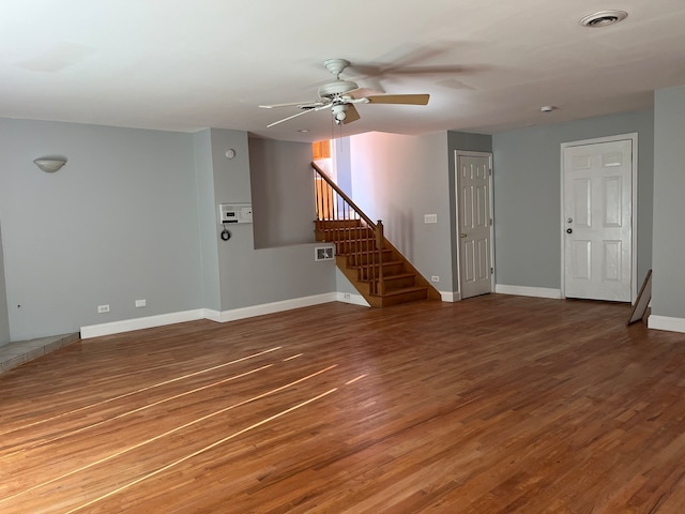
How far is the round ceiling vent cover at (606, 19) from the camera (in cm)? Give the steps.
Edge pixels: (580, 24), (627, 12)
Actual size ≈ 28.5 cm
Apparent size = sqrt((627 - 580)^2 + (24 - 12)^2) = 49 px
Focal length ≈ 510 px
Distance = focal length * actual size / apparent size = 510 * 28.5 / 49 = 296.6 cm
